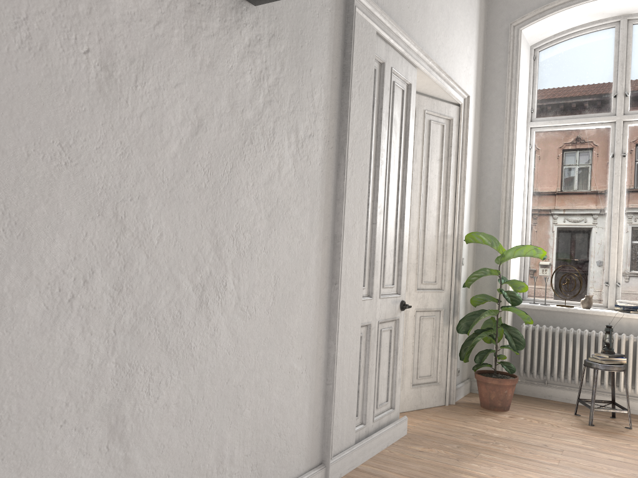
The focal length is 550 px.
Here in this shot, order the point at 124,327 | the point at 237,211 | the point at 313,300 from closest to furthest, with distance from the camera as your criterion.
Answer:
the point at 124,327 → the point at 237,211 → the point at 313,300

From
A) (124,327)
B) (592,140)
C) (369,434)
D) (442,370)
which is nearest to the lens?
(124,327)

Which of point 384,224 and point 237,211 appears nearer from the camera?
point 237,211

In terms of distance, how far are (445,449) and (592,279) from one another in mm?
2780

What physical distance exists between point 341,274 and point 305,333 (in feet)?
1.55

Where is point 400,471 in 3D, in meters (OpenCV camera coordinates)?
(0.52, 1.44, 3.48)

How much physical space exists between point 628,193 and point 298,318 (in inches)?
166

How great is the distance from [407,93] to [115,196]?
2813 mm

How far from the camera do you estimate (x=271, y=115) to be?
2.65 meters

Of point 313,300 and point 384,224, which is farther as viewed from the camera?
point 384,224

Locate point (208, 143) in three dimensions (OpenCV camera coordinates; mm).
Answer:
(-457, -415, 2285)

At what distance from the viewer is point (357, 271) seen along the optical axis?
3489 millimetres

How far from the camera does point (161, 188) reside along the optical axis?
6.81 feet

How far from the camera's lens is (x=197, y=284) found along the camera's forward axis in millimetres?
2260

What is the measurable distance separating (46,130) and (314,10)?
5.73 feet

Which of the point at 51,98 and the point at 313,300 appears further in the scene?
the point at 313,300

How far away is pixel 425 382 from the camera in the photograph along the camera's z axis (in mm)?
5008

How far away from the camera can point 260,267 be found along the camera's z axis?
8.60ft

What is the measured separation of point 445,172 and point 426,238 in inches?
25.8

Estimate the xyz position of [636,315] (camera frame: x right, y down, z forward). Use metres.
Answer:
(2.97, 0.67, 5.17)

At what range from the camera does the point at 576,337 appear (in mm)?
5326

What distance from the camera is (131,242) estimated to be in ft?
6.45

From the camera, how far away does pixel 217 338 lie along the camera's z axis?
2.38 metres
